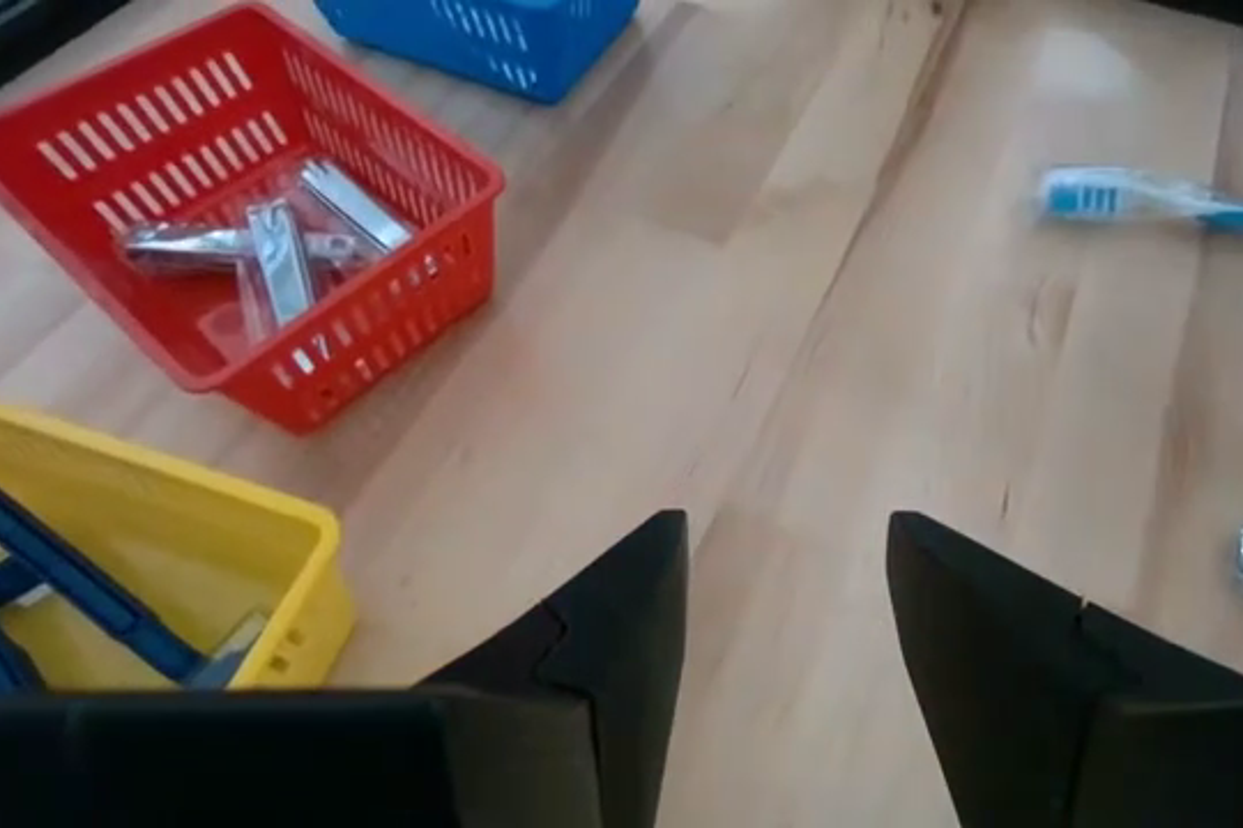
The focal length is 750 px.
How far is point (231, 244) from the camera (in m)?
0.273
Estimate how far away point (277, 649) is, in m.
0.169
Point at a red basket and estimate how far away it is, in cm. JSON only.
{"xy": [162, 141], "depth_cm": 28.3}
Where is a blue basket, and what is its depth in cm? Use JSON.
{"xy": [521, 44], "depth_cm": 31.7}
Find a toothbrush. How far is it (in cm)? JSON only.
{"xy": [1089, 194], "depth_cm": 31.3}
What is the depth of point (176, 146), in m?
0.287
